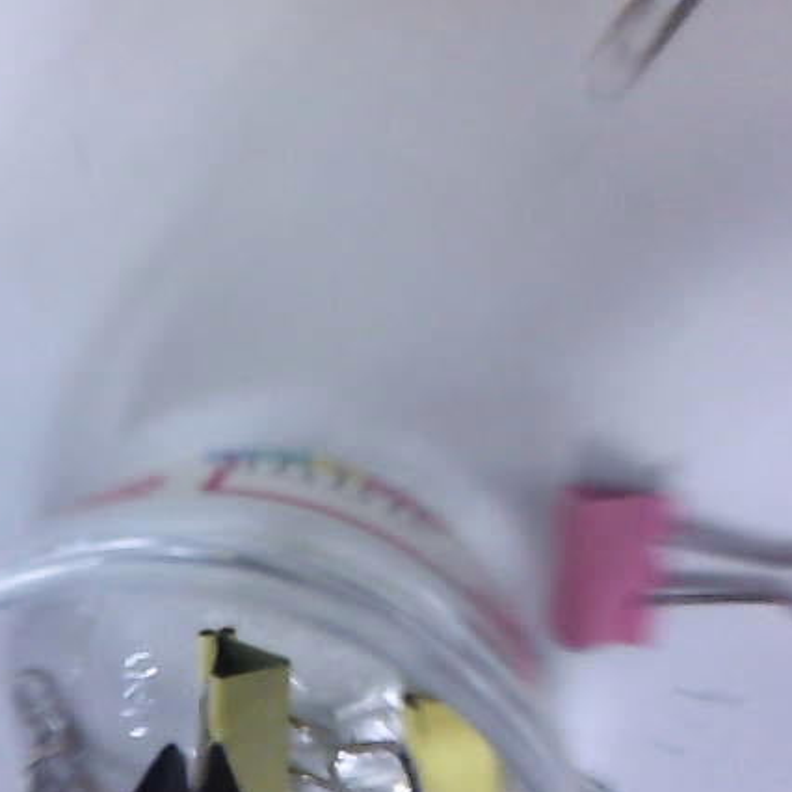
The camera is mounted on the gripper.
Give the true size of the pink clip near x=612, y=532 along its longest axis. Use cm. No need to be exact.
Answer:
3 cm.
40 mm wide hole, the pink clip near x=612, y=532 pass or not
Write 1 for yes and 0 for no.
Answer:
1
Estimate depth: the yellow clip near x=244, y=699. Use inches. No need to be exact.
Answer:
5 in.
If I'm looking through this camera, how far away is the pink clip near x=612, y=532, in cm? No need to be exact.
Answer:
14 cm.
